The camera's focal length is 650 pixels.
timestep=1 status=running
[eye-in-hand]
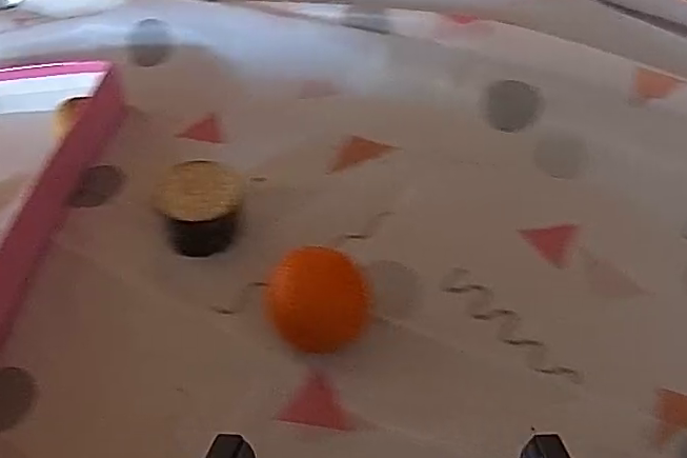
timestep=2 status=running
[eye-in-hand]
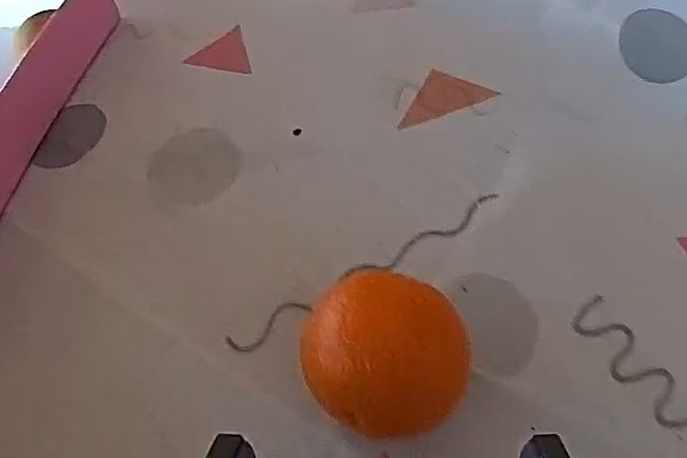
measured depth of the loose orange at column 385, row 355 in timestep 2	13.7 centimeters.
